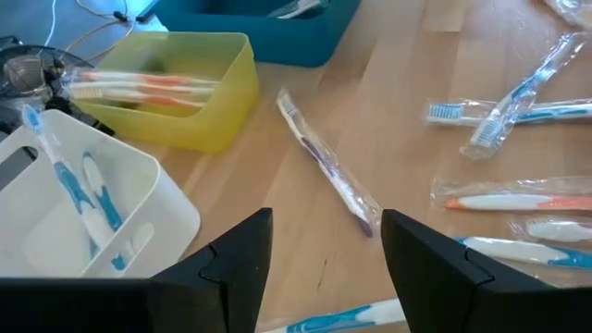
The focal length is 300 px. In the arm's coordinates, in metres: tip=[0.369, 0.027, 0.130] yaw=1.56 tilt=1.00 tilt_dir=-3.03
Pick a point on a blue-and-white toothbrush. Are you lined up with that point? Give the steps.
Blue-and-white toothbrush: at (379, 314)
Spot straight below the gripper: (346, 305)
Offset right in the picture ~ 0.022 m
Offset up in the picture ~ -0.008 m
Picture right, in the arm's axes = (cos(yaw), sin(yaw)) = (cos(1.56), sin(1.56)) = (0.011, 1.000)
Picture up, in the arm's axes = (-sin(yaw), cos(yaw)) = (-1.000, 0.011)
Move = offset right * picture right + offset up * picture up = 0.022 * (0.011, 1.000) + (-0.008) * (-1.000, 0.011) = (0.008, 0.022) m
Target = tip + move = (0.369, 0.027) + (0.008, 0.022) = (0.377, 0.049) m
Length of the move = sqrt(0.008**2 + 0.022**2) = 0.023 m
Lined up (within 0.02 m)? 0.023 >= 0.02, so no
